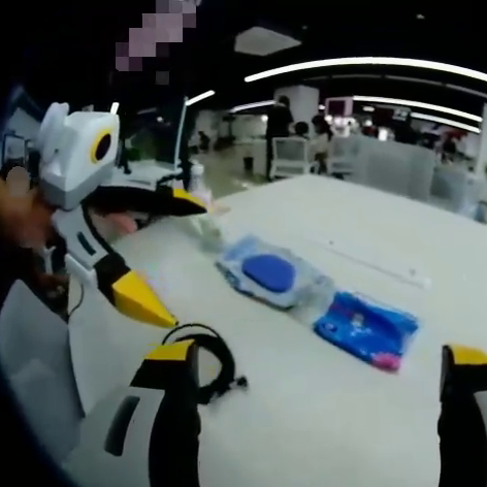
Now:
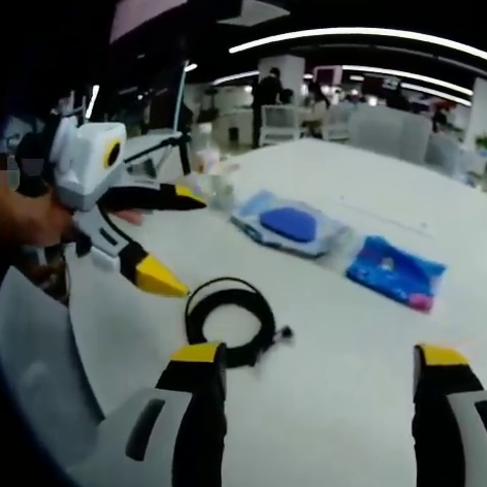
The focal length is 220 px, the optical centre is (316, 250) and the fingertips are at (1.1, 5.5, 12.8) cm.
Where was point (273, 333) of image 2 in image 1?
[231, 379]
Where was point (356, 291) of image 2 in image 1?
[321, 346]
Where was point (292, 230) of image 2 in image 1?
[268, 279]
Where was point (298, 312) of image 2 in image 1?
[259, 364]
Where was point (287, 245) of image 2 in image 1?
[260, 294]
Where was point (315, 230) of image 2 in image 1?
[292, 279]
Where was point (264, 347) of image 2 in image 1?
[220, 391]
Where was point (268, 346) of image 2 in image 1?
[224, 391]
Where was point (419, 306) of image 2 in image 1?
[384, 366]
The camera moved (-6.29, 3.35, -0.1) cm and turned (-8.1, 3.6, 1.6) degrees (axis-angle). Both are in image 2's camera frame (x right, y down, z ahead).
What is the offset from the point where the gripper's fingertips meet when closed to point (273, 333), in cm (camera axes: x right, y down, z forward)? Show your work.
In image 1: (231, 379)
Lens distortion: too large to triangulate
Estimated depth ≈ 22.0 cm
Right of the camera ≈ -4.6 cm
Down from the camera ≈ 9.0 cm
From the fingertips = (right, down, depth) - fingertips = (-4.6, 9.0, 22.0) - (1.1, 5.5, 12.8) = (-5.7, 3.5, 9.2) cm
Between the fingers? no
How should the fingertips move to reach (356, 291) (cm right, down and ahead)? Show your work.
In image 1: (321, 346)
Lens distortion: small
With the camera's turn undone = (321, 346) rotated by (8.1, -3.6, -1.6) degrees = (309, 311)
Parallax in x = 309 - 356 = -47 px
Pixels from centre = 309 - 316 = -7 px
Depth = (focal length · move right - pixels from centre · move ahead) / parallax = (220 · (-6.29) - (-7) · (-0.1)) / (-47) = (-1383.8 - 0.7) / (-47) = -1384.5 / (-47) = 29.5 cm
Right of the camera ≈ 5.5 cm
Down from the camera ≈ 5.7 cm
From the fingertips = (right, down, depth) - fingertips = (5.5, 5.7, 29.5) - (1.1, 5.5, 12.8) = (4.4, 0.2, 16.7) cm
Between the fingers? no
